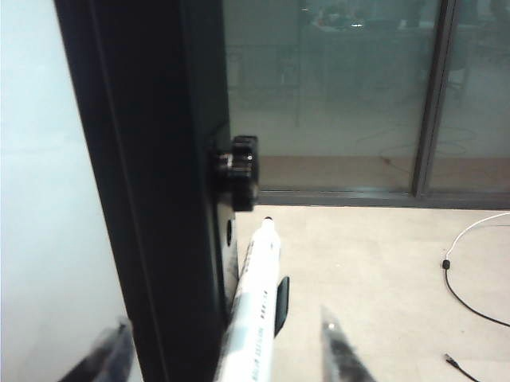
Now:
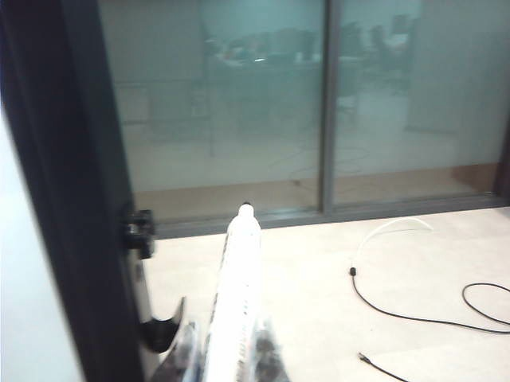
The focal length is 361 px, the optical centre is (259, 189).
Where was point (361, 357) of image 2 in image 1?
[447, 359]
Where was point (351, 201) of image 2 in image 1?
[450, 187]
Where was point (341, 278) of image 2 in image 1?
[431, 269]
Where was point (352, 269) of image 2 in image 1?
[445, 262]
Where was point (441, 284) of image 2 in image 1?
out of view
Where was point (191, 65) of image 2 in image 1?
[285, 29]
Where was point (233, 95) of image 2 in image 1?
[326, 62]
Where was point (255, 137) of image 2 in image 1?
[346, 109]
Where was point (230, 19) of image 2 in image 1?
out of view
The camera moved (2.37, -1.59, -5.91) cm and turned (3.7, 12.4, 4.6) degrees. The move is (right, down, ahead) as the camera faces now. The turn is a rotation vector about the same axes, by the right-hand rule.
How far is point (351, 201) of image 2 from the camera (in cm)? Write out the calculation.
In image 1: (450, 187)
Lens distortion: small
With the camera's turn undone = (450, 187) rotated by (-3.7, -12.4, -4.6) degrees = (359, 199)
Shift in x = 359 - 351 = 8 px, too small to triangulate
Depth by eye ≈ 200.7 cm
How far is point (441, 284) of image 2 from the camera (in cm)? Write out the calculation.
In image 1: out of view, so can't triangulate
Depth by eye ≈ 150.5 cm
